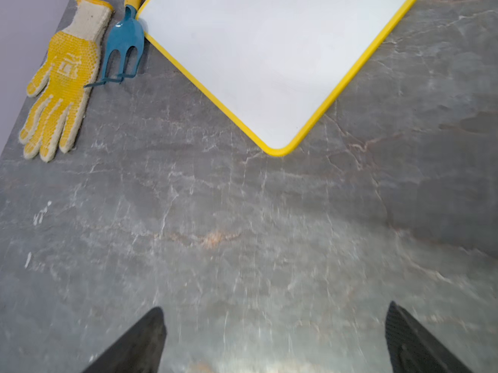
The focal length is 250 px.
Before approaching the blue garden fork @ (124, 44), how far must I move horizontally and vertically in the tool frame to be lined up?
You'd move 0.198 meters left and 0.090 meters up.
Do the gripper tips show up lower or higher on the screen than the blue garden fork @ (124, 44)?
The gripper tips are lower in the shot.
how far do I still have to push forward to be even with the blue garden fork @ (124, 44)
That'd be 0.307 meters.
